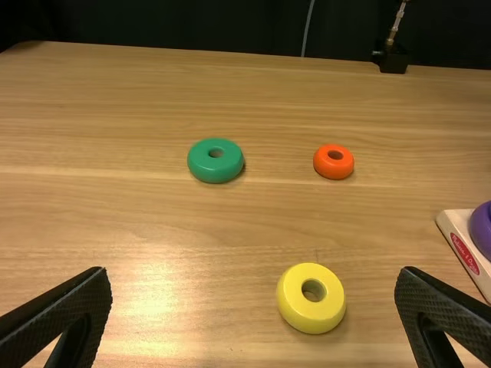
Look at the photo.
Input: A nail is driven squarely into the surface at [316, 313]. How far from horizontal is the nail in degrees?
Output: 87
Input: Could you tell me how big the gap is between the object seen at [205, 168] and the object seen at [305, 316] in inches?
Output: 5
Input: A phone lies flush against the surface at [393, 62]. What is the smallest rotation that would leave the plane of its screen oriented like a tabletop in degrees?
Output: 86
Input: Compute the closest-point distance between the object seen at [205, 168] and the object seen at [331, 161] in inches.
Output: 3
